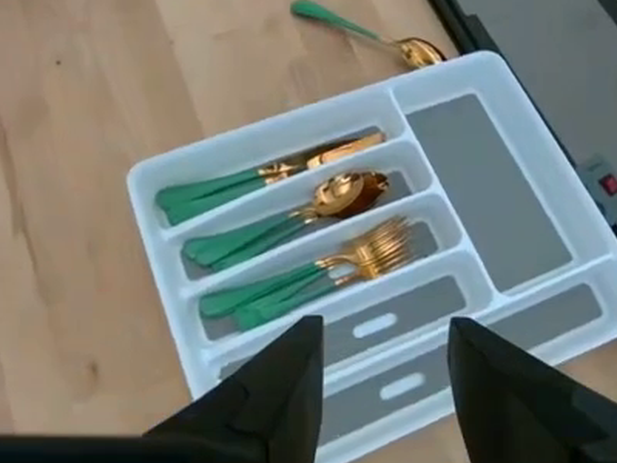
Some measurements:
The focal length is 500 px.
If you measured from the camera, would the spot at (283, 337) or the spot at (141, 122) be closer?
The spot at (283, 337)
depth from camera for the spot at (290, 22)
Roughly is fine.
Approx. 577 mm
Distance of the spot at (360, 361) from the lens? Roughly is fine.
Approx. 412 mm
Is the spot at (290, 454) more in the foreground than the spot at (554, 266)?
Yes
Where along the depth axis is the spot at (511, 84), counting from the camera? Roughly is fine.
Approx. 487 mm
